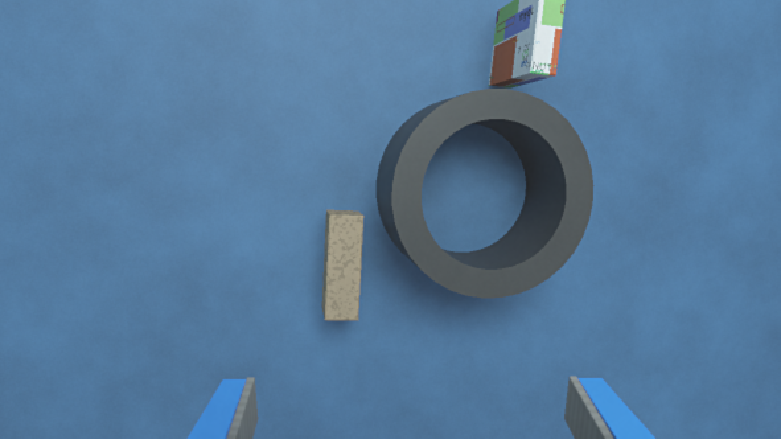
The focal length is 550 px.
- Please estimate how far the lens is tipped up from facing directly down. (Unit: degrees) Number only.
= 13
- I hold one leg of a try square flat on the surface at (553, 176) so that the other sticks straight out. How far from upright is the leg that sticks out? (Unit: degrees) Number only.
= 90
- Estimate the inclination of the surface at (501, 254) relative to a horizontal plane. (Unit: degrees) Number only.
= 90
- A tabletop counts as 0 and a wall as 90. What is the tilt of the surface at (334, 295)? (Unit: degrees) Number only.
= 1
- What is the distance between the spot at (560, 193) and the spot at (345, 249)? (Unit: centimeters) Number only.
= 12
